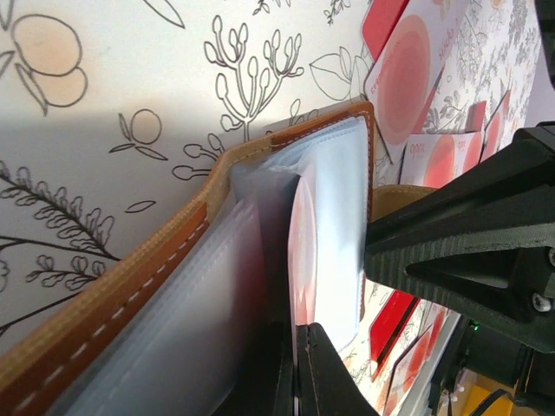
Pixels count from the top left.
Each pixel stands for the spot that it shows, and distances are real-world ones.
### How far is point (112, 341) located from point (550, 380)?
462 mm

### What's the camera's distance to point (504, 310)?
139 mm

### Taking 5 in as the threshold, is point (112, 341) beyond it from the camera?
no

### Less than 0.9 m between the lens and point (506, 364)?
yes

